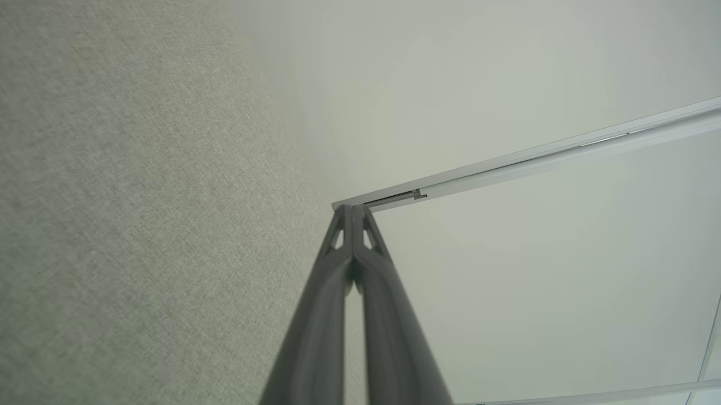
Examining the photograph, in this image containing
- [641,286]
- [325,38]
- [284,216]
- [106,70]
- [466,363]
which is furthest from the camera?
[466,363]

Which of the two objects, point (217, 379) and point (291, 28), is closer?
point (217, 379)

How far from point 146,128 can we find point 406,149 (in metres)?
0.588

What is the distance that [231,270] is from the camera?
0.215 meters

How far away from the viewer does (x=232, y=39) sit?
0.312 meters

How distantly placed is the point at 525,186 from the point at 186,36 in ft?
2.454

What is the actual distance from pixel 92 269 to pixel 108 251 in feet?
0.039

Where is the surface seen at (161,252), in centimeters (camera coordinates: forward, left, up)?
(16.9, 12.2, -3.5)

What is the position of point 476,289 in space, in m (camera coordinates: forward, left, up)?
(0.876, -0.371, -0.301)

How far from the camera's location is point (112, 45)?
0.173 metres

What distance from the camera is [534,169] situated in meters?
0.687

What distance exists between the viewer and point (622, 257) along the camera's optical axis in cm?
74.2

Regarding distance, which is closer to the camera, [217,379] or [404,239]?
[217,379]

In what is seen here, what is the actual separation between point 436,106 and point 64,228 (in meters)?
0.649

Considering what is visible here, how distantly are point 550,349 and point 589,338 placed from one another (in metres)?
0.126

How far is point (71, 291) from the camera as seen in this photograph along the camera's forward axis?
0.407ft

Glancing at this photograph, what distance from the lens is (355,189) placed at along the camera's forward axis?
77.6 centimetres

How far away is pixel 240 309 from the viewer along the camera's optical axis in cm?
21.2

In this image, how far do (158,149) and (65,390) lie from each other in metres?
0.138

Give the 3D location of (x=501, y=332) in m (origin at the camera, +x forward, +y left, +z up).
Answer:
(0.945, -0.491, -0.475)

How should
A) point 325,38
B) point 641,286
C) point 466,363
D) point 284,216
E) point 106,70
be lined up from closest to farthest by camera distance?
1. point 106,70
2. point 284,216
3. point 325,38
4. point 641,286
5. point 466,363

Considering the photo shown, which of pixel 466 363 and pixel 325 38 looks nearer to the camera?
pixel 325 38

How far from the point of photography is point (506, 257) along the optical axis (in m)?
0.806
